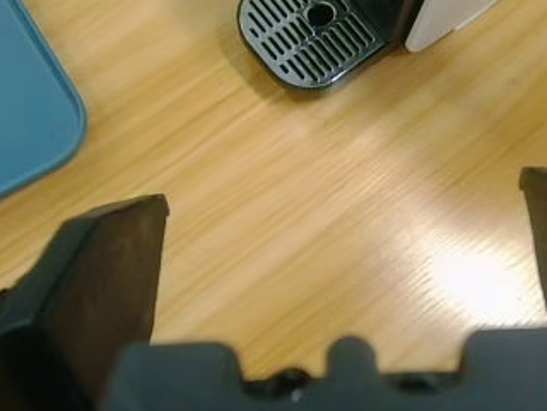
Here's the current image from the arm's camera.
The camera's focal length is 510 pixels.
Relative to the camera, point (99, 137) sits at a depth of 13.6 inches.
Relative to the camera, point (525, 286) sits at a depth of 12.8 inches.
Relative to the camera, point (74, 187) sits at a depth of 13.3 inches.
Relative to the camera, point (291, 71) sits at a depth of 13.3 inches.
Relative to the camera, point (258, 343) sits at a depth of 12.5 inches.
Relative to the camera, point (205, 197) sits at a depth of 13.3 inches.
